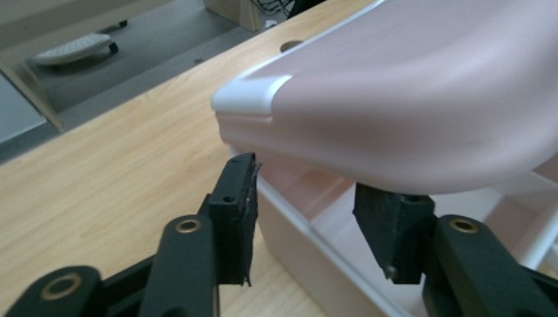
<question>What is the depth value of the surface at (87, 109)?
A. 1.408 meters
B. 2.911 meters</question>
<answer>A. 1.408 meters</answer>
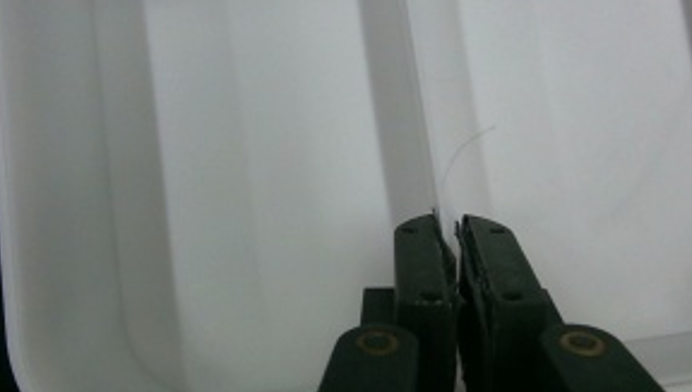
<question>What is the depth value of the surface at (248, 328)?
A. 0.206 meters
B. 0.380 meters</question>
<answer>A. 0.206 meters</answer>
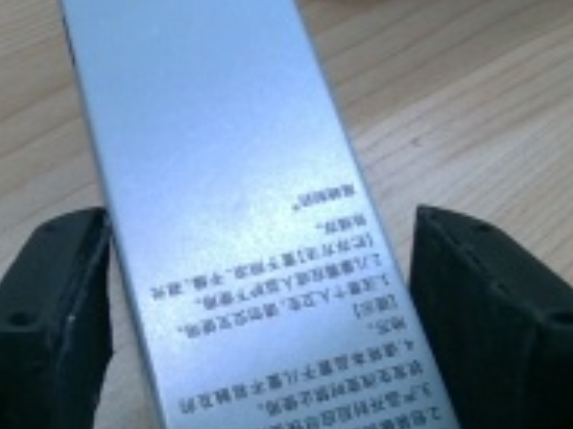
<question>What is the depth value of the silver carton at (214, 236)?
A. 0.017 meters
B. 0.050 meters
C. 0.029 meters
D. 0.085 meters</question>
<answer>D. 0.085 meters</answer>
